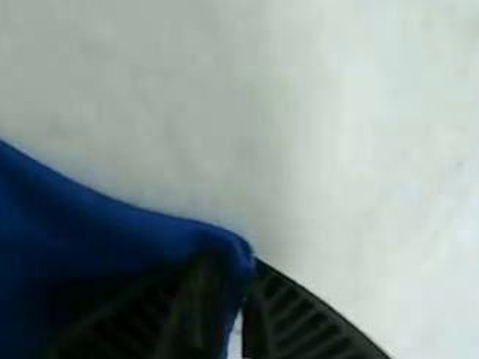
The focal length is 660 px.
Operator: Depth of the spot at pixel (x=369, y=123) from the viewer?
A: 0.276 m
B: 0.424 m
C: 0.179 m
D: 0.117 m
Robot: D
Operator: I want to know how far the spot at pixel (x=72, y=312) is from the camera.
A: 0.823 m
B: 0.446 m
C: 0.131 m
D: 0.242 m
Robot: C
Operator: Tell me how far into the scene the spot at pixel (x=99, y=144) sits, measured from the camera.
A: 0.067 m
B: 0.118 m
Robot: B
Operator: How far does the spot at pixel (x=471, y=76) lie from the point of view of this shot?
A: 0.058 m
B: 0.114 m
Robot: B
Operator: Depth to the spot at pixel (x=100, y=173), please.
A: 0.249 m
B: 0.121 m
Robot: B
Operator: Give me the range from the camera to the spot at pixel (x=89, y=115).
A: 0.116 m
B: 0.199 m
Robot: A
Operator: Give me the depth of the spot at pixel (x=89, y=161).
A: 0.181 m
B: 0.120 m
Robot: B
